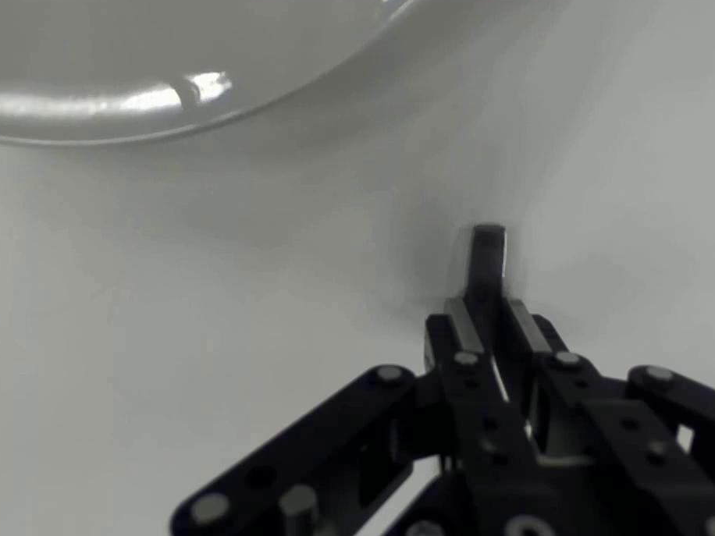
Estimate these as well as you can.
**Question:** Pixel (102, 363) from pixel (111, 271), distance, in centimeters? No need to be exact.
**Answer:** Around 4 cm.

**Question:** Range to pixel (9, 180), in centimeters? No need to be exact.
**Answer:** The camera is 17 cm from pixel (9, 180).

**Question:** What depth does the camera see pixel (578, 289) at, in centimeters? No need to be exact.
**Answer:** Approximately 16 cm.

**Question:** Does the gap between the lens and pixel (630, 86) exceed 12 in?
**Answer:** No

